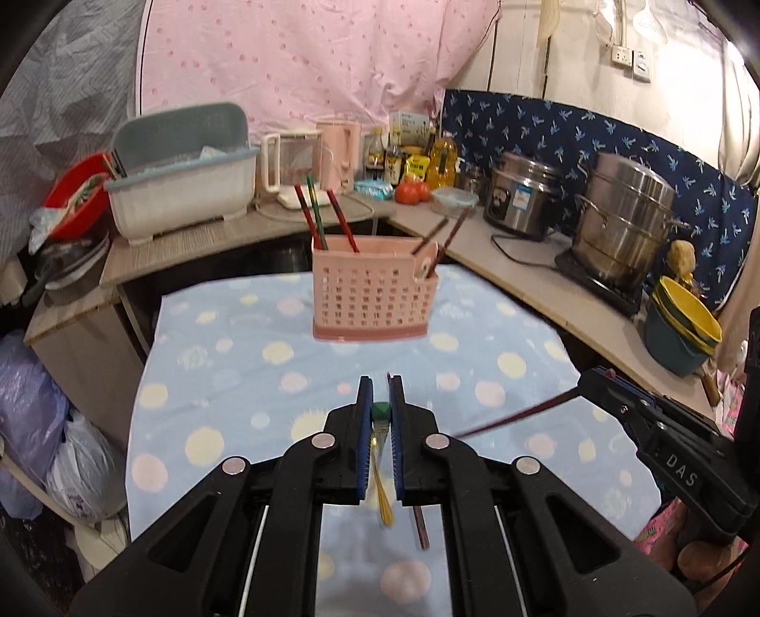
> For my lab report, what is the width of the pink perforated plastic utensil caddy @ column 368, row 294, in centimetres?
18 cm
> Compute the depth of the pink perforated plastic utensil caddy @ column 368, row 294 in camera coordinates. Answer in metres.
0.41 m
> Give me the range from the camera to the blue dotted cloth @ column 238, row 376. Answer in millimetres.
363 mm
